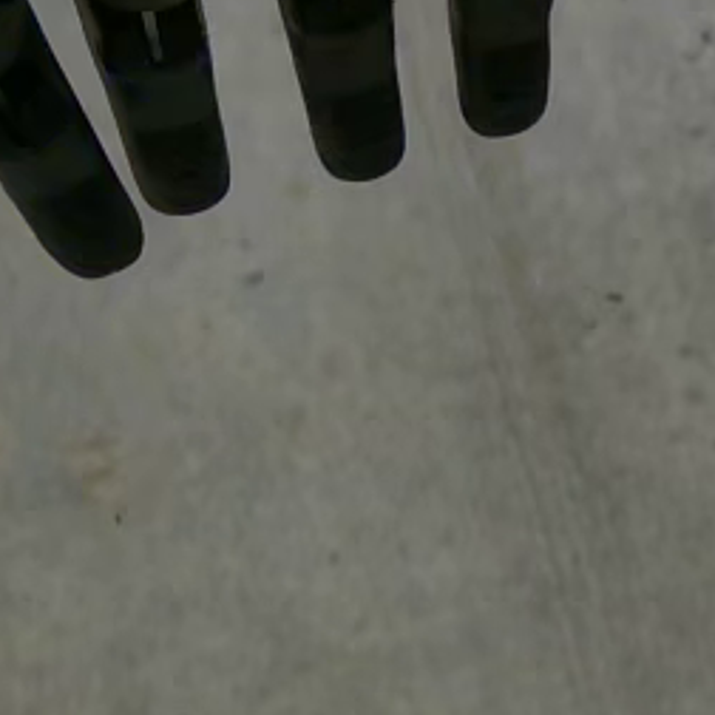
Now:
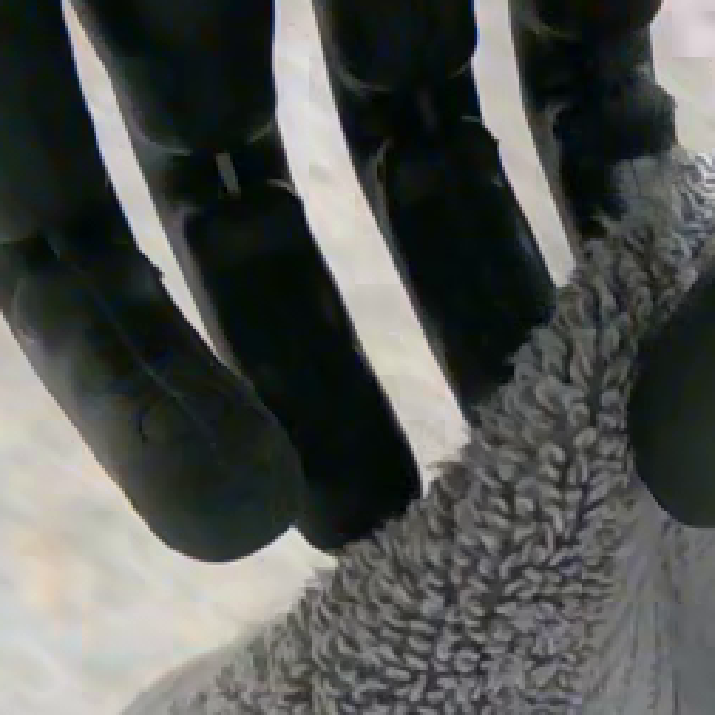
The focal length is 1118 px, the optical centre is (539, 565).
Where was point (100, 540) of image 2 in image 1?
out of view
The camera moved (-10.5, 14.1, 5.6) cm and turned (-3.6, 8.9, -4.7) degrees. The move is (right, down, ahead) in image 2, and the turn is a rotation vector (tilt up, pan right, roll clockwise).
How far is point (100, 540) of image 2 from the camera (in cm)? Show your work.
Match in image 1: out of view, so can't triangulate
Depth by eye ≈ 54.4 cm
